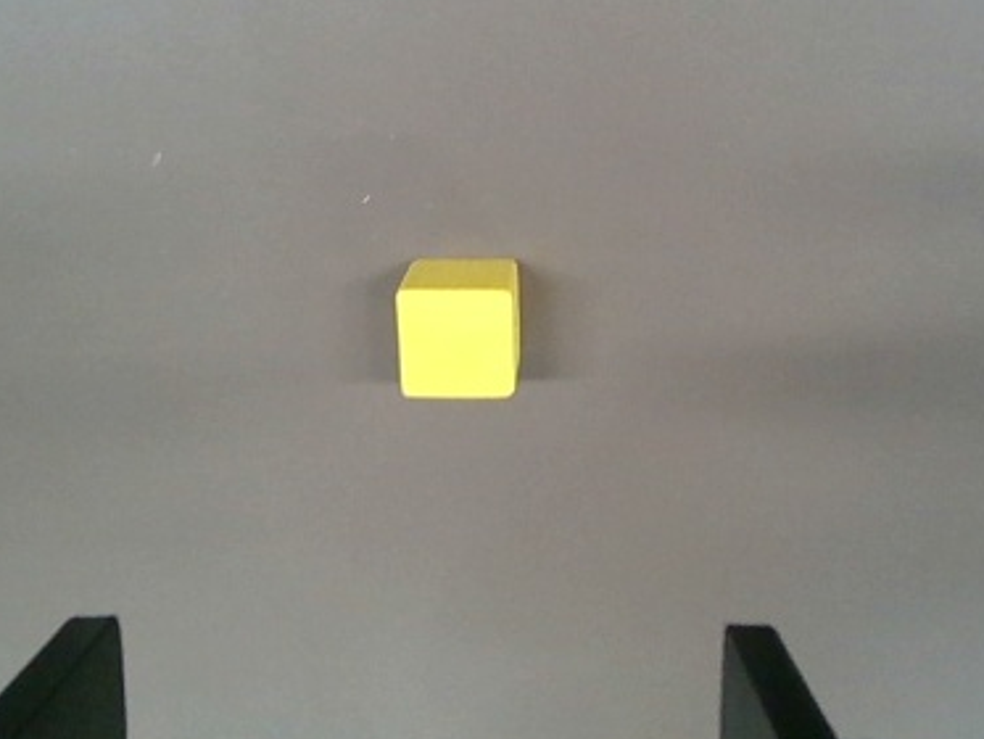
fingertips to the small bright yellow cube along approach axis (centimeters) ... 27
